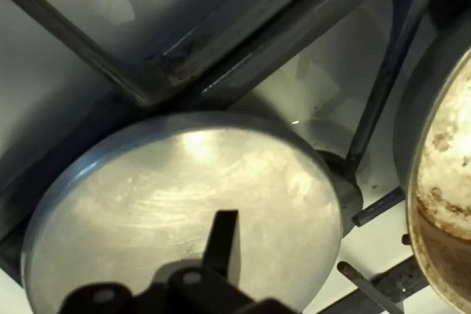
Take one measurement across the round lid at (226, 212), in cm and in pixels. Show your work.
Physical size ~ 14.0 cm
Edge pixels: (28, 227), (338, 204)
Size in the image = sqrt((338 - 28)**2 + (227 - 204)**2) = 311 px
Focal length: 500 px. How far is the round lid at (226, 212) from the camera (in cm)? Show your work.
Depth = focal length * physical size / size in the image = 500 * 14.0 / 311 = 22.5 cm
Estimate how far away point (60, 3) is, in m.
0.210
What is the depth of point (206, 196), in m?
0.220
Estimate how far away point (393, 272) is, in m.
0.363
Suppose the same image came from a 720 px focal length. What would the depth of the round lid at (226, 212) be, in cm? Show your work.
Depth = focal length * physical size / size in the image = 720 * 14.0 / 311 = 32.4 cm
